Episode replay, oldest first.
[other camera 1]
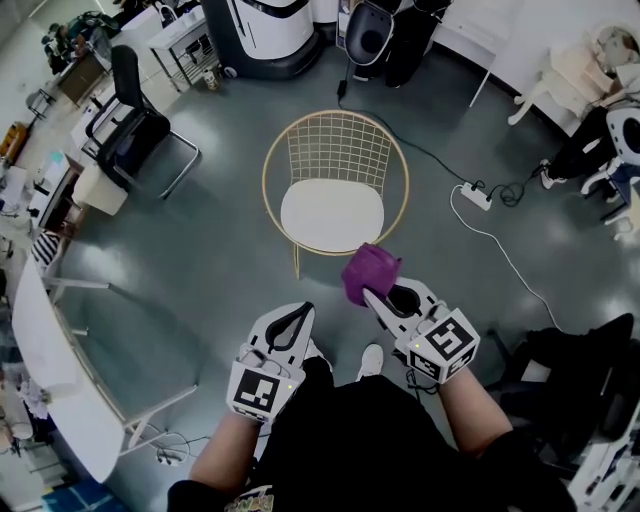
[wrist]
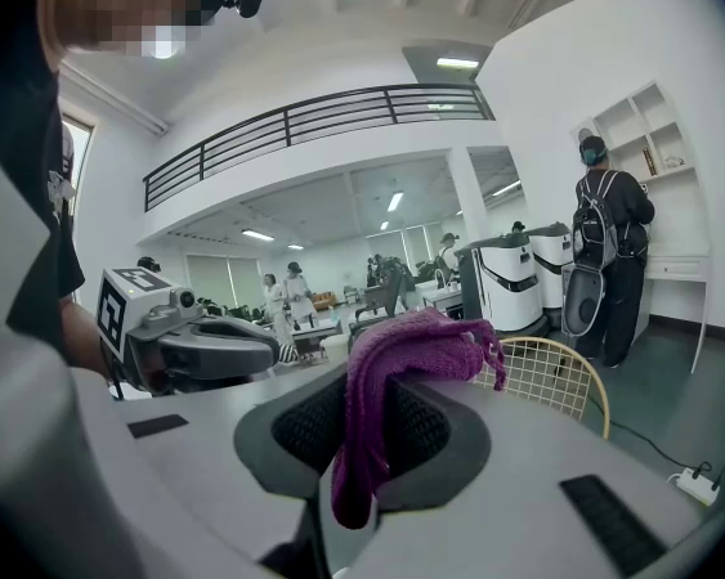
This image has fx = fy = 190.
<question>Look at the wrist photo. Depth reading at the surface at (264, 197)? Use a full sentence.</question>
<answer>From the lens, the surface at (264, 197) is about 9.2 ft away.</answer>
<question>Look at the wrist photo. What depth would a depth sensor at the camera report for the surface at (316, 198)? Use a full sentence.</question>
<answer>The z-distance from the camera to the surface at (316, 198) is 10.9 ft.</answer>
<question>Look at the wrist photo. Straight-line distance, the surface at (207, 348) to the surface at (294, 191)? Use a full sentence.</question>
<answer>The direct distance between the surface at (207, 348) and the surface at (294, 191) works out to 10.9 ft.</answer>
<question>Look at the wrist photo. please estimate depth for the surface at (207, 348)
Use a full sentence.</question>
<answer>In camera coordinates, the surface at (207, 348) has a depth of 0.4 ft.</answer>
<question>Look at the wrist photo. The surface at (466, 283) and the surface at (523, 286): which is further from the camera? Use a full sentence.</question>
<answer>Of the surface at (466, 283) and the surface at (523, 286), the camera is farther from the surface at (466, 283).</answer>
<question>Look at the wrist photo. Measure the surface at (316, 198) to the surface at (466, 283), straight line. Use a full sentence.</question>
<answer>The surface at (316, 198) and the surface at (466, 283) are 9.6 ft apart.</answer>
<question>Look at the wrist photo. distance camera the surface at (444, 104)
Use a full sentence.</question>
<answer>The distance from the camera to the surface at (444, 104) is 6.8 ft.</answer>
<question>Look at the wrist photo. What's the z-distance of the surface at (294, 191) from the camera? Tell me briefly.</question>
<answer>The scene depth at the surface at (294, 191) is 9.3 ft.</answer>
